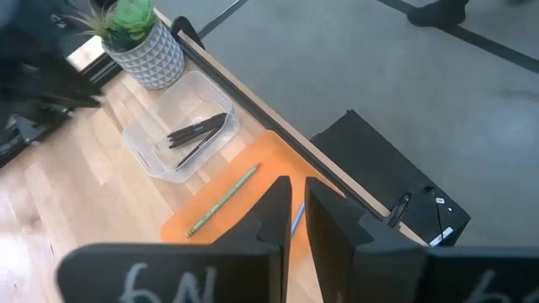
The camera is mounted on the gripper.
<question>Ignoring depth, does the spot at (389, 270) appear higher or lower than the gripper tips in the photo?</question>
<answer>In the photo, the spot at (389, 270) appears lower than the gripper tips.</answer>
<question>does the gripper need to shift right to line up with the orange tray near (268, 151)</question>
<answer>No.</answer>
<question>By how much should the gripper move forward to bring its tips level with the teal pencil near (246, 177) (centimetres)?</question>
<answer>Looks like 35.9 cm.</answer>
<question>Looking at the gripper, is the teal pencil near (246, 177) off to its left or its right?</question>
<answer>left</answer>
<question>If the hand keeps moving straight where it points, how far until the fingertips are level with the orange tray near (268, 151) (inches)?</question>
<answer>Approx. 15.0 in.</answer>
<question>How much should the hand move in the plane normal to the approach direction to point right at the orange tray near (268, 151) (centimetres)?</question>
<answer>The sideways and vertical offset from the gripper's axis to the orange tray near (268, 151) is 1.2 cm to the left and 12.7 cm down.</answer>
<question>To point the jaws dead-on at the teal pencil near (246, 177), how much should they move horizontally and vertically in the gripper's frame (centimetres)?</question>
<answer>Shift 5.2 cm to the left and 16.9 cm down.</answer>
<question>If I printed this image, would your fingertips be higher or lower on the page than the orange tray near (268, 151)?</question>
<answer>The fingertips are lower in the image.</answer>
